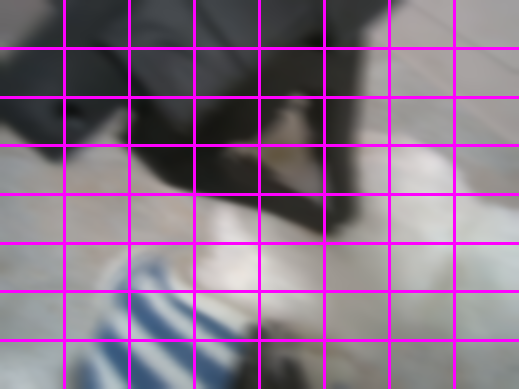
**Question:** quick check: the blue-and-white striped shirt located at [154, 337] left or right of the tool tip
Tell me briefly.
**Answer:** Should be left.

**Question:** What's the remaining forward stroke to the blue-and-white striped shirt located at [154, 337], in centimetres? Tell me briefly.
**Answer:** About 0.9 centimetres.

